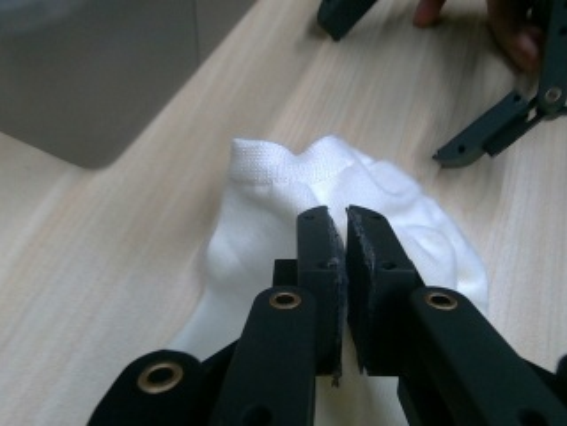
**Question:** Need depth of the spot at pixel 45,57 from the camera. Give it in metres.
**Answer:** 0.105 m

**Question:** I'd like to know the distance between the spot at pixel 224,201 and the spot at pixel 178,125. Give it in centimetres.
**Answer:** 6.3 cm

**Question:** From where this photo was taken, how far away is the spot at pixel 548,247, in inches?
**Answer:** 6.4 in

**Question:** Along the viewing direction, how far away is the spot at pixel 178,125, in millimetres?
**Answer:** 173 mm

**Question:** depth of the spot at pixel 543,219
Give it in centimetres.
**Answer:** 16.8 cm

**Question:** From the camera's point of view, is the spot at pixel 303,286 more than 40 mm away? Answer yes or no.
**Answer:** yes

